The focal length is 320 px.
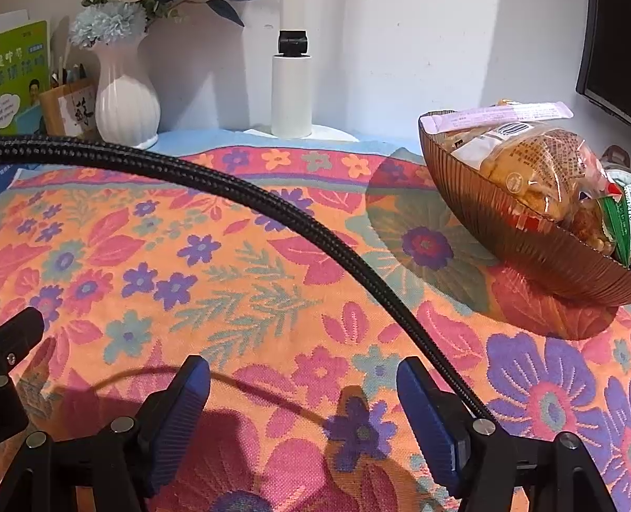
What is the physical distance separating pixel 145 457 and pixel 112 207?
10.30 inches

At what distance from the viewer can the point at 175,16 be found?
279mm

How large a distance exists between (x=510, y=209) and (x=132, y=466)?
0.657 ft

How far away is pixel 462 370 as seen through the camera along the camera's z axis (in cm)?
15.1

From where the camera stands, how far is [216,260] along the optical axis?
0.677 ft

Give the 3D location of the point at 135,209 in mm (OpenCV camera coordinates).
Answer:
(-159, -44, 251)

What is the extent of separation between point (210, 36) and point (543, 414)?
518 millimetres

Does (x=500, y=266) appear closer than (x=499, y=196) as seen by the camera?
No

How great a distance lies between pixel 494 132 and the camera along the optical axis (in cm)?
18.4

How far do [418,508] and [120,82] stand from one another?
48.5cm

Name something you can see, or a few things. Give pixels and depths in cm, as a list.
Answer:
- brown bowl (512, 231): 16.2 cm

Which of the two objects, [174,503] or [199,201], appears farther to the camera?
[199,201]

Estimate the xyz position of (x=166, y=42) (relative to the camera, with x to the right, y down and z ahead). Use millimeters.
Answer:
(-206, -312, 348)

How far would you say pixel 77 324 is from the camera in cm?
15.4

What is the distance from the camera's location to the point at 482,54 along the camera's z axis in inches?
13.09

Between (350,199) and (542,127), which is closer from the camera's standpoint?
(542,127)

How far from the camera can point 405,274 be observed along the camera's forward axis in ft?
0.68

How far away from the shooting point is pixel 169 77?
1.268 ft
